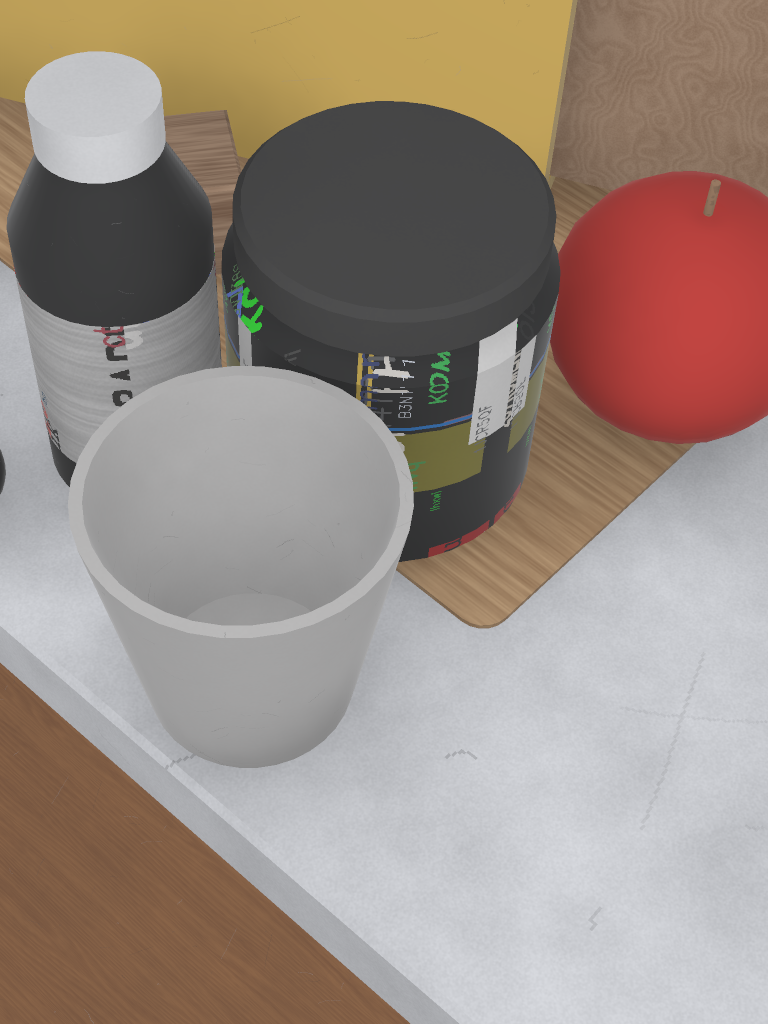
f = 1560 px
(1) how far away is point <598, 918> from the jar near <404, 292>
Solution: 15.1 cm
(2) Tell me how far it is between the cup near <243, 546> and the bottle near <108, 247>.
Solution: 8.5 cm
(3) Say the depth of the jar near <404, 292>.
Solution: 34.8 cm
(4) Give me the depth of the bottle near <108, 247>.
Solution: 35.6 cm
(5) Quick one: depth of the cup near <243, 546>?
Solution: 39.7 cm
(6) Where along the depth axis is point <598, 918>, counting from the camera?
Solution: 36.3 cm
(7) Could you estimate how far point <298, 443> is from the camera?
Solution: 37.0 cm
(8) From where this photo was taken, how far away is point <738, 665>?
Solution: 40.6 cm
